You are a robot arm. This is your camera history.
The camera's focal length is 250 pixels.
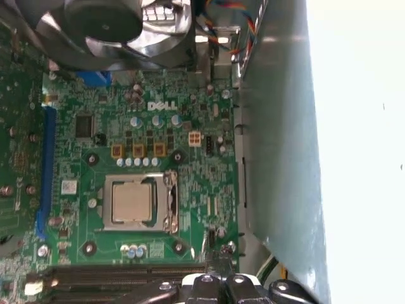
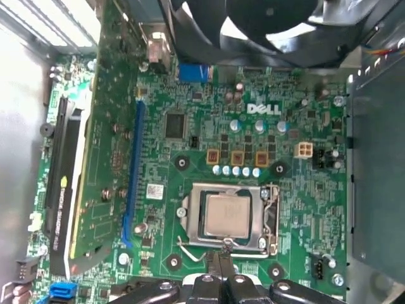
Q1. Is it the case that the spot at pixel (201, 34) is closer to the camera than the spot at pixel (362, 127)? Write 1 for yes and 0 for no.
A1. 1

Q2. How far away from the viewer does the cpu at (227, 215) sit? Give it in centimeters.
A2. 18.4

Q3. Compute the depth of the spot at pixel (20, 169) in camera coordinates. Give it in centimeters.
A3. 19.3

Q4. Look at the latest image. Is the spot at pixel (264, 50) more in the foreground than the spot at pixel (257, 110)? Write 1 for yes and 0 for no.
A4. 1

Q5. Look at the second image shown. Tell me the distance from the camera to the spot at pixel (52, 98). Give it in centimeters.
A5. 21.2

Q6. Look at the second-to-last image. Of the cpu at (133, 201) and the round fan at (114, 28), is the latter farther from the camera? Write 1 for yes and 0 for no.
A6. 0

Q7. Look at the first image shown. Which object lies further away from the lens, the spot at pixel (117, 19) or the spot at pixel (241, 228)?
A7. spot at pixel (241, 228)

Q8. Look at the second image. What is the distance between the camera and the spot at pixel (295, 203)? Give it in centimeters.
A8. 18.7

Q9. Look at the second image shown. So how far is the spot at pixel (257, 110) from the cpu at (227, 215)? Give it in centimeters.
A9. 8.4

